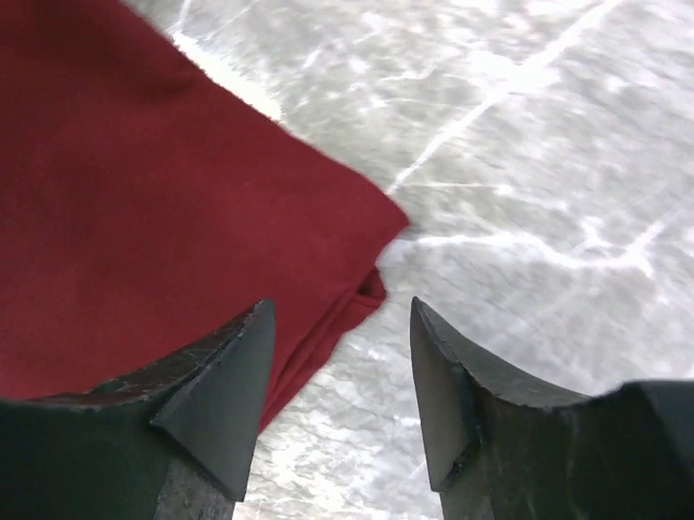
Under 5 cm from my fingertips to the cloth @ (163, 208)?
Answer:
No
